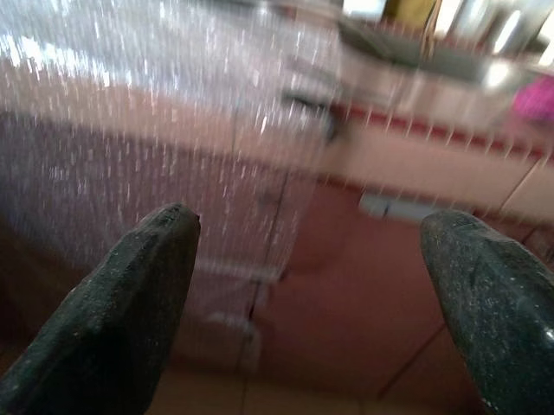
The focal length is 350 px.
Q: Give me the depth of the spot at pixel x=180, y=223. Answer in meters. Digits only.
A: 0.087
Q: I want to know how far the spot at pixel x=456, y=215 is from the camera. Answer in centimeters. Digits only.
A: 9.0
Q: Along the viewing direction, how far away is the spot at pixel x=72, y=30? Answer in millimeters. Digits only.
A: 311
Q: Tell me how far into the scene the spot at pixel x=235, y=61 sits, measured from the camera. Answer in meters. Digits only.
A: 0.320
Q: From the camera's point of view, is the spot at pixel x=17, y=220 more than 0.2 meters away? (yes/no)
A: Yes.
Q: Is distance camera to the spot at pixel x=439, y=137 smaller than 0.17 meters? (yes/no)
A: No.
